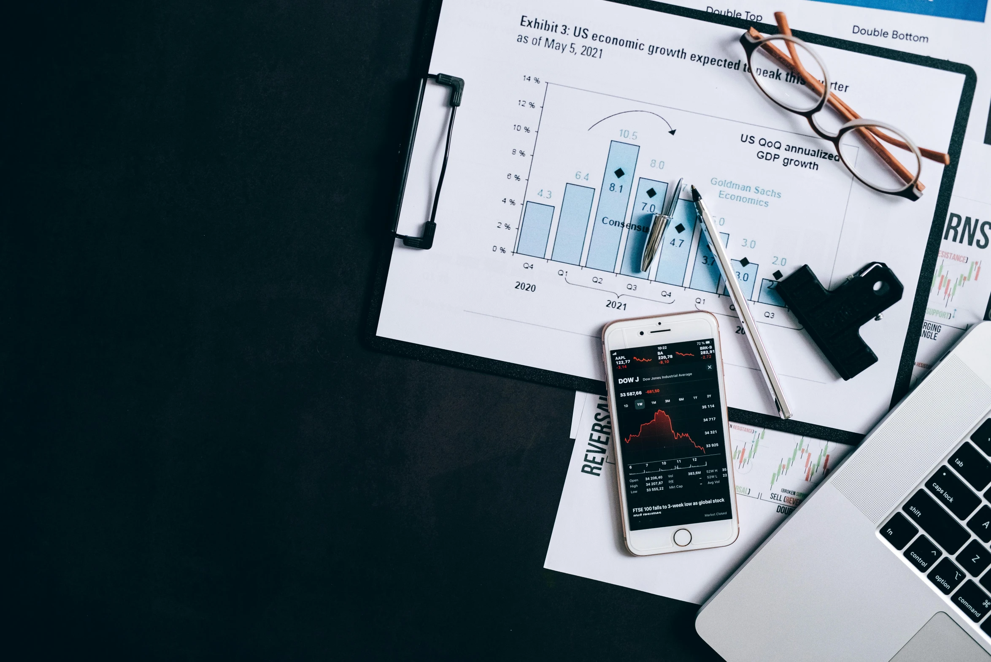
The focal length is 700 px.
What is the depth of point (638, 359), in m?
0.407
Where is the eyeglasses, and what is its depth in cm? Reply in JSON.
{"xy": [818, 93], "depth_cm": 39.8}
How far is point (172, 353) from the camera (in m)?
0.431
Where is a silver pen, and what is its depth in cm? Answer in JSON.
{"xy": [741, 306], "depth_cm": 39.7}
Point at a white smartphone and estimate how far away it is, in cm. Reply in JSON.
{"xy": [670, 432], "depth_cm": 40.8}
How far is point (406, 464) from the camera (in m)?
0.425
